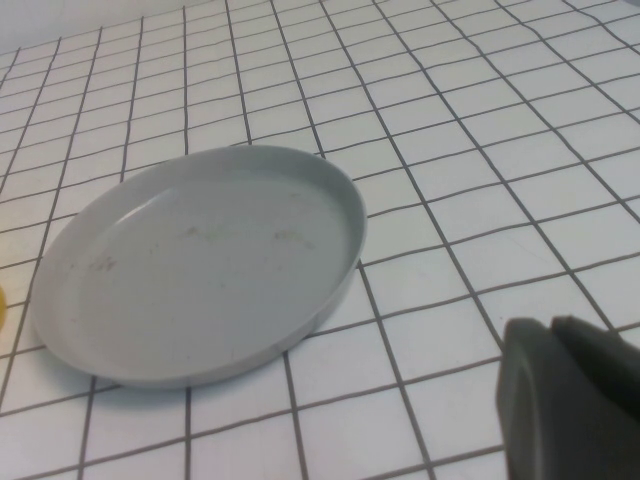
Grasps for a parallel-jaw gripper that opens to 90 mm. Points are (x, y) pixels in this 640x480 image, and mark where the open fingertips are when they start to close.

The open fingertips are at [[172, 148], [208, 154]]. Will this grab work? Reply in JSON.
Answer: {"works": false, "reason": "misses"}

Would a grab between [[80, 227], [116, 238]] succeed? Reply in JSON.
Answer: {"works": true}

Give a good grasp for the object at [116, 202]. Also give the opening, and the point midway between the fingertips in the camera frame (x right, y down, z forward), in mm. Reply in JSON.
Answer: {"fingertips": [[326, 257], [384, 261]], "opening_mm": 33, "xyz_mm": [20, 4, 333]}

